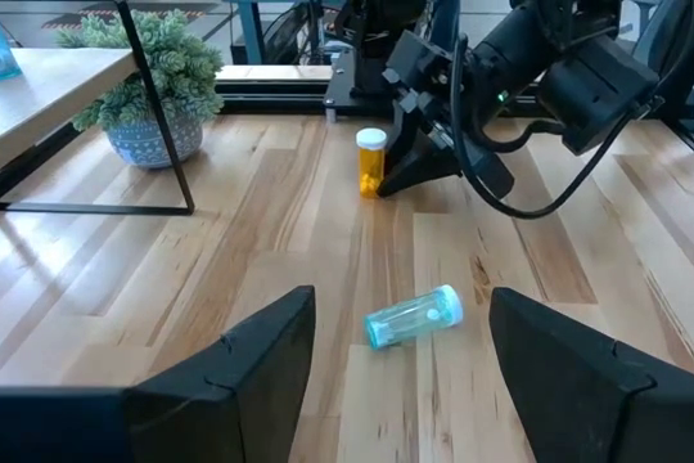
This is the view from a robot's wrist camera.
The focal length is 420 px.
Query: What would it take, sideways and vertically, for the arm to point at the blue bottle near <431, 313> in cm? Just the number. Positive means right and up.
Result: [+2.8, -8.8]
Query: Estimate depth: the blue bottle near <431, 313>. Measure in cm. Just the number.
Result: 27.7
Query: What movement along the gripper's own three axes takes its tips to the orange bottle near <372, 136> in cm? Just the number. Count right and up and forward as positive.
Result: [-1.2, +1.0, +28.4]
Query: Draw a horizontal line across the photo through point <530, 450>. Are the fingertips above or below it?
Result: above
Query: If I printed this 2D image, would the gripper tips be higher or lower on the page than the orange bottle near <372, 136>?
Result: lower
